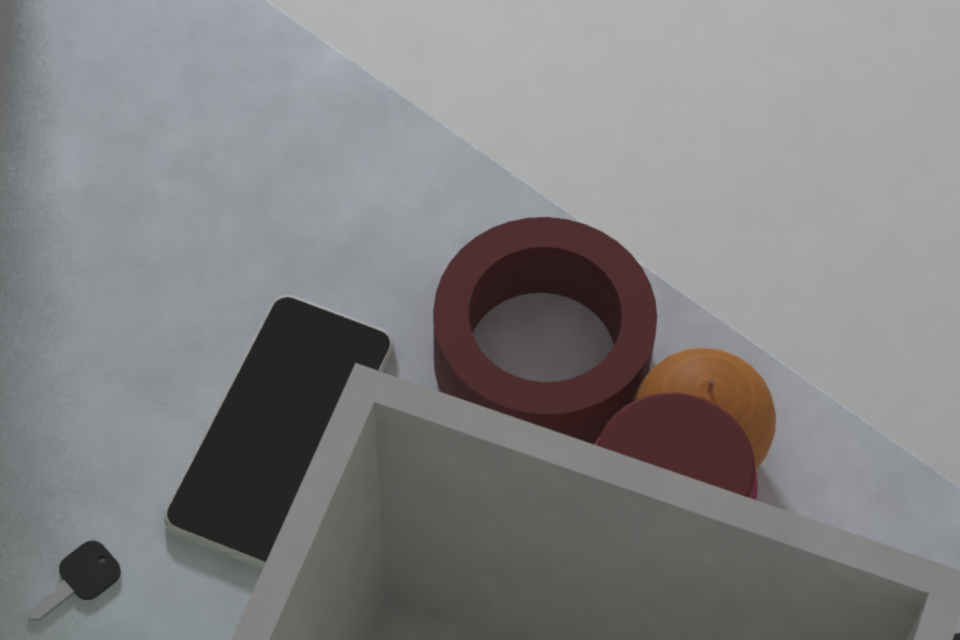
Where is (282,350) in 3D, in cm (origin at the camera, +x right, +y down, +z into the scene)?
(-10.0, 1.5, 122.2)

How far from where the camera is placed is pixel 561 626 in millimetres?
1109

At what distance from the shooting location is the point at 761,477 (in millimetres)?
1202

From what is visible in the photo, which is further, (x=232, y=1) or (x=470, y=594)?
(x=232, y=1)

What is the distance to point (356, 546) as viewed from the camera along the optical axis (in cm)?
104.2

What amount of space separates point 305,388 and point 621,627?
0.224m

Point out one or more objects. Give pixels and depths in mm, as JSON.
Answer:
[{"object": "phone", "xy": [270, 427], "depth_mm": 1201}]

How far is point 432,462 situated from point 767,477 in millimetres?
258

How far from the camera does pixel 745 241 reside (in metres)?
2.194

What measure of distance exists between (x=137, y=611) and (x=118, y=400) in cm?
11.5

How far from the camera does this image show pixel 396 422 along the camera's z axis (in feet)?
3.223

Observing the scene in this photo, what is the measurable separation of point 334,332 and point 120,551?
6.14 inches

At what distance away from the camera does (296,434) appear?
120.0cm

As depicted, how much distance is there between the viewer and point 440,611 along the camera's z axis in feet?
3.772

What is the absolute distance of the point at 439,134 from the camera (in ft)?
4.247

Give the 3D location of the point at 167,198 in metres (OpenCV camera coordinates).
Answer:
(-0.165, -0.064, 1.273)

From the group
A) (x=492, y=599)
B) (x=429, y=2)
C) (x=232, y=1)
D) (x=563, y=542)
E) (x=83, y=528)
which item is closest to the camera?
(x=563, y=542)

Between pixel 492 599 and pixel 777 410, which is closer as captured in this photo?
pixel 492 599
